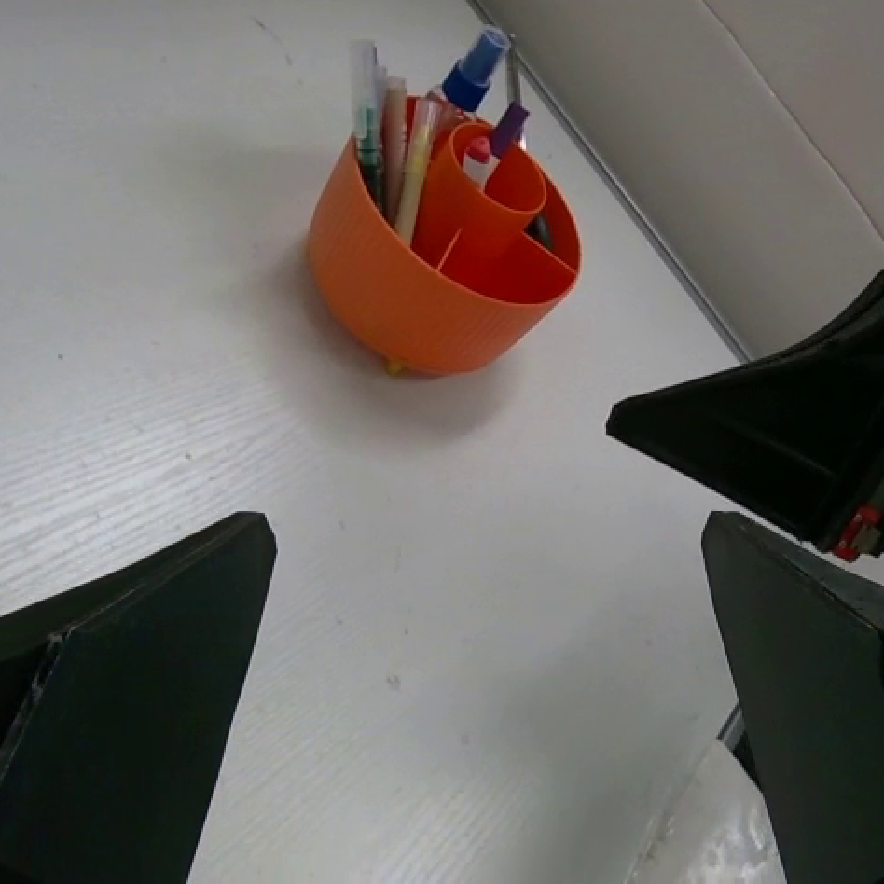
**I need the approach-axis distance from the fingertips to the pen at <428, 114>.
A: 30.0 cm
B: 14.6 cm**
A

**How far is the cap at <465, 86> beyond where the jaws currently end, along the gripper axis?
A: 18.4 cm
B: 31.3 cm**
B

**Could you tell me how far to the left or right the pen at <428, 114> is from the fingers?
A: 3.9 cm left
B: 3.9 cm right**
A

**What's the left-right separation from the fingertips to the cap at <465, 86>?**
1.9 cm left

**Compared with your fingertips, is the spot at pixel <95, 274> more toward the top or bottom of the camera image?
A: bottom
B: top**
B

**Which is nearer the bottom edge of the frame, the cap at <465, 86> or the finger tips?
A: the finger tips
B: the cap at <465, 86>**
A

